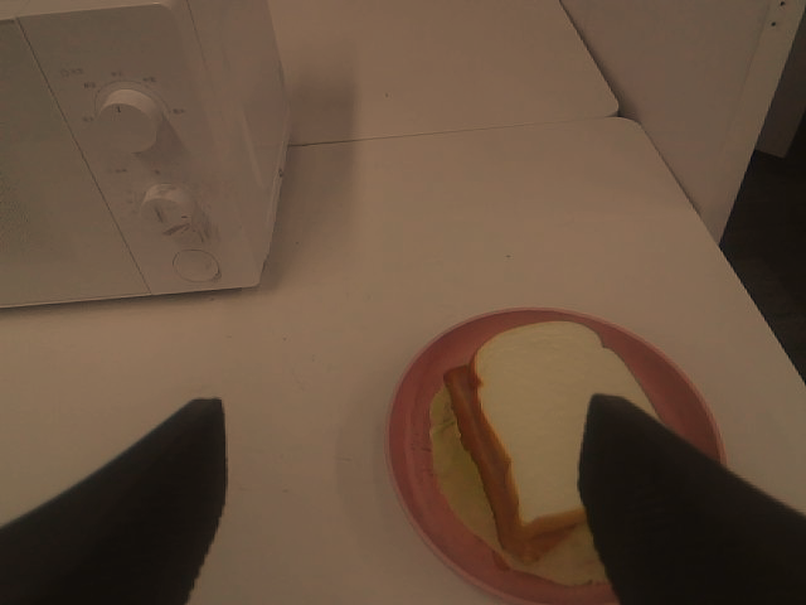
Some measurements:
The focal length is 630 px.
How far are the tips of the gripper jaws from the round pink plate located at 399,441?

The round pink plate located at 399,441 lies roughly 308 mm from the fingertips.

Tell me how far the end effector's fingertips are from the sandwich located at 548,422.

The distance separating the sandwich located at 548,422 from the fingertips is 282 mm.

